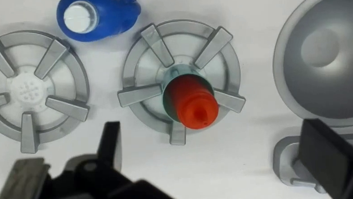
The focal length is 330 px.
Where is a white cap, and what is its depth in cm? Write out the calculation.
Pixel: (80, 17)
Endpoints: (63, 17), (97, 17)
Span in pixels = 97 − 63 = 34 px
Real span ≈ 2.5 cm
Distance from the camera = focal length × real span / span in pixels = 330 × 2.5 / 34 = 24.3 cm
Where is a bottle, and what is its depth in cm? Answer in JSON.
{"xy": [197, 109], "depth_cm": 26.5}
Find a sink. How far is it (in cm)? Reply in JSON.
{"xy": [281, 47], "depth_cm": 36.6}
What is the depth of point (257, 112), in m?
0.39
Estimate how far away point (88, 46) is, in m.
0.37
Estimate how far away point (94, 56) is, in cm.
36.9
